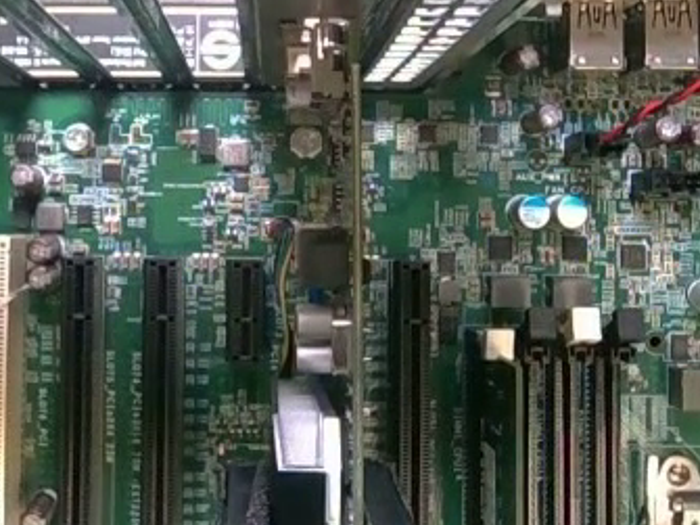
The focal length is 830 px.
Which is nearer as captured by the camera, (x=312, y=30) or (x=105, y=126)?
(x=312, y=30)

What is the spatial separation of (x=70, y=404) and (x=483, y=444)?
0.104 meters

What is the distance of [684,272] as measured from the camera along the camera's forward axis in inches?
8.70

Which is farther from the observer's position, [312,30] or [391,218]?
[391,218]

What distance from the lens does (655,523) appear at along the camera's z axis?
22.1 cm

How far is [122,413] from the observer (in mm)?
208

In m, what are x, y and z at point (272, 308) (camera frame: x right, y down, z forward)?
(-0.020, 0.011, 0.211)

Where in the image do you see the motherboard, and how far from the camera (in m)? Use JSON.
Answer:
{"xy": [184, 191], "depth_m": 0.207}

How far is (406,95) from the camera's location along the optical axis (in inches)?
8.35

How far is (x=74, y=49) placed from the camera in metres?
0.166

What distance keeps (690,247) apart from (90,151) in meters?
0.155

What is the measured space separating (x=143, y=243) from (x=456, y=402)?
8.9 centimetres

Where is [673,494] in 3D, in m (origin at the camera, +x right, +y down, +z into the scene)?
(0.079, 0.057, 0.222)

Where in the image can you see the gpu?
[354,295]

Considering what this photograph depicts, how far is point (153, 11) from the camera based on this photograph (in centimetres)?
13.3

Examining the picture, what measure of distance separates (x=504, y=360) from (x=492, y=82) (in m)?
0.070

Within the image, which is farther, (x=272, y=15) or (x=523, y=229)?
(x=523, y=229)

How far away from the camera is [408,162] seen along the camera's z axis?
213 mm

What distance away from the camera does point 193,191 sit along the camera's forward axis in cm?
20.8
